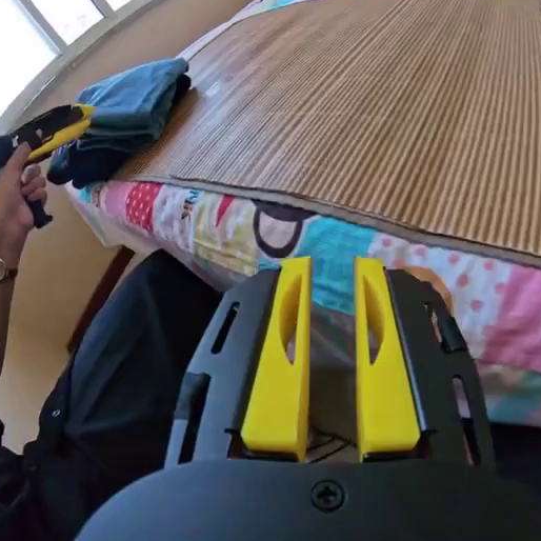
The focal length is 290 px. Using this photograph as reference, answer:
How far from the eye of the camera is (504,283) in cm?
18.4

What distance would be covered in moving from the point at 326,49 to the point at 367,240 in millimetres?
494

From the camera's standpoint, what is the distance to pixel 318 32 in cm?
58.0

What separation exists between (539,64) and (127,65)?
1800 mm

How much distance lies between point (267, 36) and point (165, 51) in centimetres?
108.5

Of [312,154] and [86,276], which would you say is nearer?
[312,154]

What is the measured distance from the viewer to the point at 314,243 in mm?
292

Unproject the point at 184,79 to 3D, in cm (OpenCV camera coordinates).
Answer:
(-25.5, -51.4, 70.5)

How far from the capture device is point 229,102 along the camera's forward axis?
55.1 centimetres

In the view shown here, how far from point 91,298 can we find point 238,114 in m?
1.710

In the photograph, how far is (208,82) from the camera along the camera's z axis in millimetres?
693

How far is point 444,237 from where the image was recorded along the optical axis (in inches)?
8.85

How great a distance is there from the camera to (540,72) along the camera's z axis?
244 mm

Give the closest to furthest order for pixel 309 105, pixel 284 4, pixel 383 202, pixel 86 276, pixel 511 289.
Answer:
pixel 511 289
pixel 383 202
pixel 309 105
pixel 284 4
pixel 86 276

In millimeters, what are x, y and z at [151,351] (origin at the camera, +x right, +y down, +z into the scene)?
(-182, 119, 423)

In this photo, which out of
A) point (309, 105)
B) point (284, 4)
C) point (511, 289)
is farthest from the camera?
point (284, 4)

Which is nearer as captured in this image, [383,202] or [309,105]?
[383,202]

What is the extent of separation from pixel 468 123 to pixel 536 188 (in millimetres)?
120

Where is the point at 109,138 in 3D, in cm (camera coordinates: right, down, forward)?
(-37.2, -28.8, 58.6)

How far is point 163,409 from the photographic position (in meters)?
0.370

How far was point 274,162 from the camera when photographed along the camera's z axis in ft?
1.222

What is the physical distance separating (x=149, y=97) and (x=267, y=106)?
0.319 meters
